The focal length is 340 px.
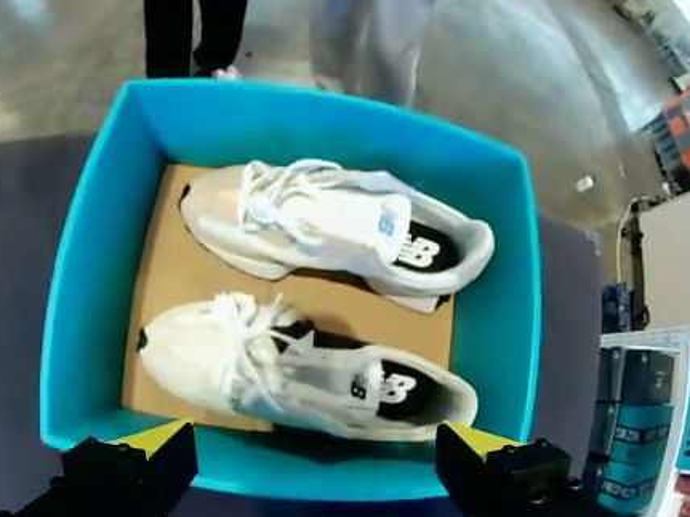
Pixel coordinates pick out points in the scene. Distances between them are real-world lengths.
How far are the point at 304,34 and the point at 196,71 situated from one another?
60.6 cm

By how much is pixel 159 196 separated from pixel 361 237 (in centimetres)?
23.7

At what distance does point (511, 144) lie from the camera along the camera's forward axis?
5.241 ft

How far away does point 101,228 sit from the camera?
224 mm

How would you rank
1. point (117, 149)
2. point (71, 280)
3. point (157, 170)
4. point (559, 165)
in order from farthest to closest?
point (559, 165), point (157, 170), point (117, 149), point (71, 280)

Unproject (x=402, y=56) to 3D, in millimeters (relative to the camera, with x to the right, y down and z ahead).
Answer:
(177, -597, 855)

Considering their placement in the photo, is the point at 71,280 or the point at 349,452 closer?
the point at 71,280

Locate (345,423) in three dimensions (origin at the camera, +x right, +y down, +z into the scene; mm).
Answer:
(1, 118, 222)

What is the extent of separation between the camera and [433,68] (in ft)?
5.38

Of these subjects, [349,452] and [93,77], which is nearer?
[349,452]

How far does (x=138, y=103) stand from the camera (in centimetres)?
24.0

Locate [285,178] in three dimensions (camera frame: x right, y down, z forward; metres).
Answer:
(-0.047, -0.065, 0.264)

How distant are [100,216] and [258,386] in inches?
7.39

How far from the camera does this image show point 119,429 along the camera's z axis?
0.20 metres

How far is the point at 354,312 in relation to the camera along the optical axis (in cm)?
34.9

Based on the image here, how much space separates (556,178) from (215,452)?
2.03 meters

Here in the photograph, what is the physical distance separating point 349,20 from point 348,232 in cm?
103.5

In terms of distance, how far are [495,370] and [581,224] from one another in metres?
1.83

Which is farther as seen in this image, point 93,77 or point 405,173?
point 93,77

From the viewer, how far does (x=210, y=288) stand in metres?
0.32

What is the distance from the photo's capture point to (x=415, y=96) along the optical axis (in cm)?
152.1

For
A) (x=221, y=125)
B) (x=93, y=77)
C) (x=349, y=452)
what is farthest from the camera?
(x=93, y=77)

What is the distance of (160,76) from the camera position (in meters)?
1.02
